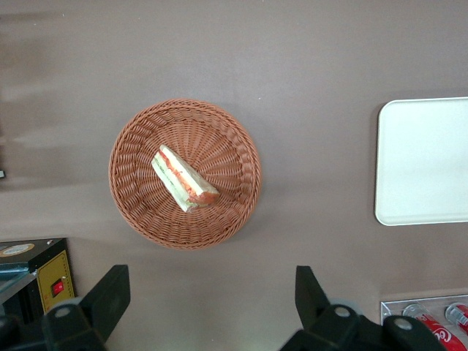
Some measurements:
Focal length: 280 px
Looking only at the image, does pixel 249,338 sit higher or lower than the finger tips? lower
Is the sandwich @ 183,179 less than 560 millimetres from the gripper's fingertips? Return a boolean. true
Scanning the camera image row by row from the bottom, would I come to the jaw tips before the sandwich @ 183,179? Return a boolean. true
